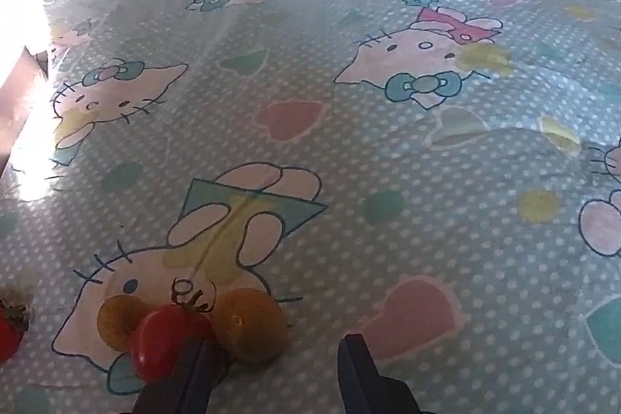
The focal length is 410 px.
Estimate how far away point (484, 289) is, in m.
0.130
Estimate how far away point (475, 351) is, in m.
0.119
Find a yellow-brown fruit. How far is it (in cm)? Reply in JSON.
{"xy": [120, 318], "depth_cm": 15.1}
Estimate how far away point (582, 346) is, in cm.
10.9
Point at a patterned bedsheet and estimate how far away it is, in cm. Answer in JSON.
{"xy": [415, 188], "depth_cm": 16.2}
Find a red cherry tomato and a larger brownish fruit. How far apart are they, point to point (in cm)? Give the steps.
Red cherry tomato: at (163, 338), depth ≈ 13.2 cm
Larger brownish fruit: at (252, 325), depth ≈ 13.1 cm
Offset across the image ≈ 3.1 cm
Depth offset = 13.2 - 13.1 = 0.1 cm
Straight-line distance = √(offset across the image² + depth offset²) = √(3.1² + 0.1²) = 3.1 cm
